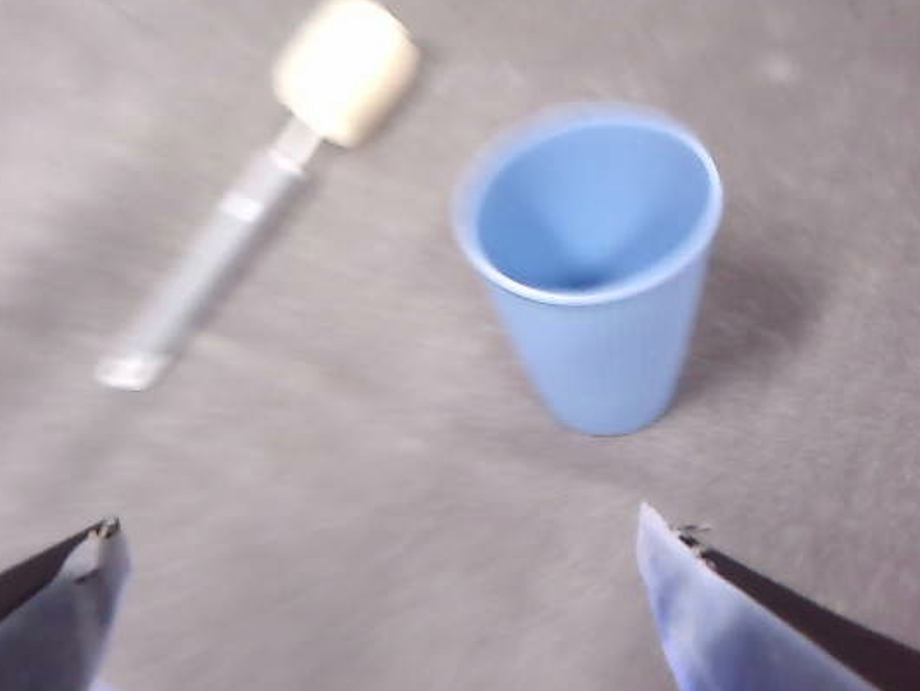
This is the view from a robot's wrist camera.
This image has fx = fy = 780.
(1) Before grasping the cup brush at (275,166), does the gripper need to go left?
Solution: Yes
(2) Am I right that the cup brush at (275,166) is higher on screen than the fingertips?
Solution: Yes.
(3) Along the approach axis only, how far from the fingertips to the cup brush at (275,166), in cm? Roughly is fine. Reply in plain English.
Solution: Moving straight along its axis, the tool tip reaches the level of the cup brush at (275,166) after 37cm.
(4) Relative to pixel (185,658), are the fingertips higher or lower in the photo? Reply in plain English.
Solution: The fingertips are higher in the photo.
